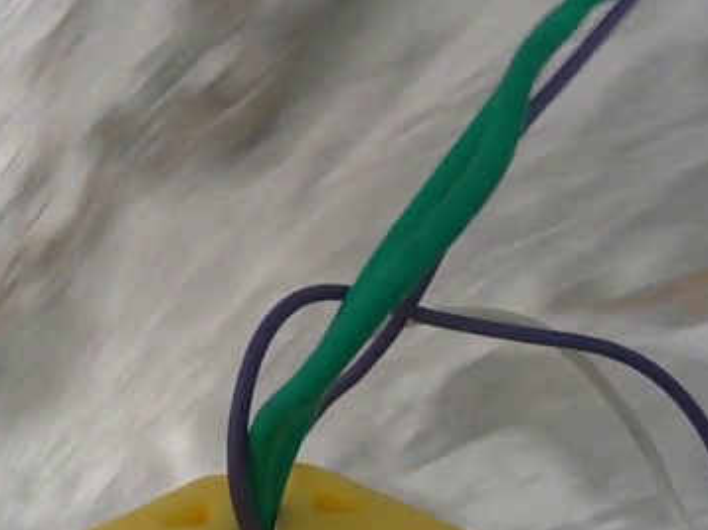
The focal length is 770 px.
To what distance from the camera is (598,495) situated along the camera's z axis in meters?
0.151

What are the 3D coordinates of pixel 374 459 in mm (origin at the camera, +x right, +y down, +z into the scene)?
(4, 40, 164)

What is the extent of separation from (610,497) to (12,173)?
0.154 meters

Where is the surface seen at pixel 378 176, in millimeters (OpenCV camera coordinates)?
(5, -18, 159)

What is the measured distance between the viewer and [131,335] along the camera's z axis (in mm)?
181

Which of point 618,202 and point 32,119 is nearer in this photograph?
point 618,202

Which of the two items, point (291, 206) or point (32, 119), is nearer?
point (291, 206)

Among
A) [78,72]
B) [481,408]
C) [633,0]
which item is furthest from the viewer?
[78,72]

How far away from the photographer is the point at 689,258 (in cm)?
14.3

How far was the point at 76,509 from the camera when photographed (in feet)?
0.623

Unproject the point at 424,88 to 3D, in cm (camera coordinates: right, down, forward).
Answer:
(1.4, -3.5, 15.4)

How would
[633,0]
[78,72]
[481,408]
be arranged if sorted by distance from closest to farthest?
[633,0], [481,408], [78,72]

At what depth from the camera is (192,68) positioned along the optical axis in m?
0.170

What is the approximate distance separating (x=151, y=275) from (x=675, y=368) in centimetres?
11.0

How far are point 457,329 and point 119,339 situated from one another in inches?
3.17

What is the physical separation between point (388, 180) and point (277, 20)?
0.042 meters

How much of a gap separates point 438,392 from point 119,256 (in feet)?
0.263

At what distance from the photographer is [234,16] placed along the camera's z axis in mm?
166

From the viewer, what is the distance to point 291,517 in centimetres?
8.1

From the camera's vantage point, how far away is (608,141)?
0.145 m

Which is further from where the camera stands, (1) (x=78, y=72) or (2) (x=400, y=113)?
(1) (x=78, y=72)

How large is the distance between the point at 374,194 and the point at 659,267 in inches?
2.11

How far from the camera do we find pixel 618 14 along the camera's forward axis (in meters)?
0.135
